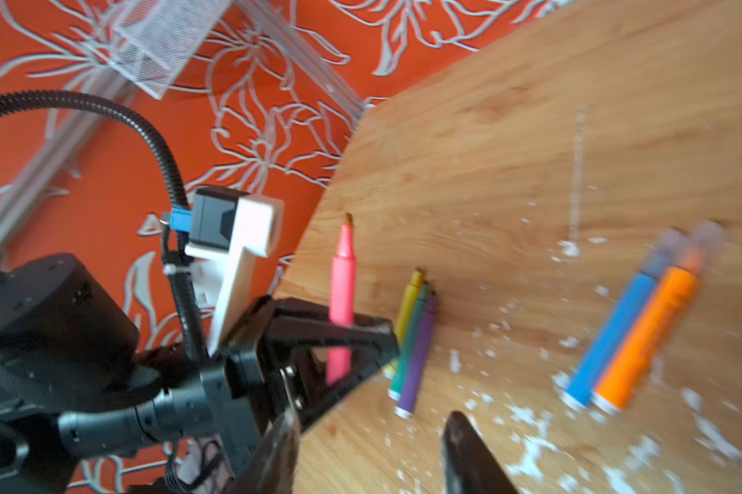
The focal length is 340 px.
> Gripper pointing at the pink pen at column 342, row 271 with under 47 millimetres of offset from its axis?
yes
> Should the TCP slide left or right to align with the purple pen at column 424, row 337?
right
> Which direction and how far sideways to align the fingertips with the yellow pen at column 417, row 279 in mm?
right: 60 millimetres
> If you want to line up with the blue pen at column 576, row 398, is it a left or a right move?
right
